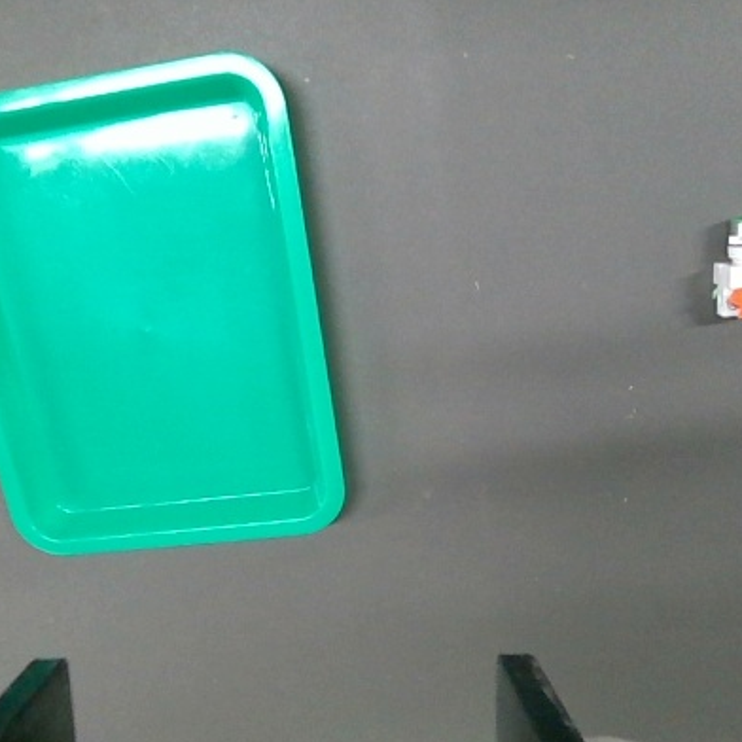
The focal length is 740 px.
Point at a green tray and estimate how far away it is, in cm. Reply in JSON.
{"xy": [114, 229], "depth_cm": 52.2}
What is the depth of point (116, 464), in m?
0.581
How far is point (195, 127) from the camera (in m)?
0.493
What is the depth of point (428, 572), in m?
0.585
